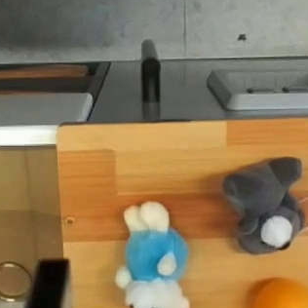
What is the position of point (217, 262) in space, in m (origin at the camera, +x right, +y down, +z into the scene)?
(0.042, 0.072, 0.467)

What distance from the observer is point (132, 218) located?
44.6cm

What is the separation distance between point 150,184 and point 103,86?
27.2cm

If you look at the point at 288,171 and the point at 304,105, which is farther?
the point at 304,105

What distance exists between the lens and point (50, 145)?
527mm

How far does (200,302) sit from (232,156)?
102mm

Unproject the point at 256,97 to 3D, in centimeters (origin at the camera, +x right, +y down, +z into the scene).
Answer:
(7.2, -3.9, 50.4)

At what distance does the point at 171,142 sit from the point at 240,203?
0.061 metres

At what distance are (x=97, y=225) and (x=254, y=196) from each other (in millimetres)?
106

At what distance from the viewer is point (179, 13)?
1061mm

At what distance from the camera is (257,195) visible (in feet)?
1.378

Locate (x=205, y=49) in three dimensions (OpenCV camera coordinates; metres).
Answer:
(0.076, -0.154, 1.075)

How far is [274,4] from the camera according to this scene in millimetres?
1061

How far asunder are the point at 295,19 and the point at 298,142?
65.7 cm

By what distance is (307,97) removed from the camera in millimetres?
502

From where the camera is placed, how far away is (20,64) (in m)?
1.051

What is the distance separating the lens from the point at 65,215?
46.0 centimetres

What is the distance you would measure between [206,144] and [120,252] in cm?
9.0

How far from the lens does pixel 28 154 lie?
544mm
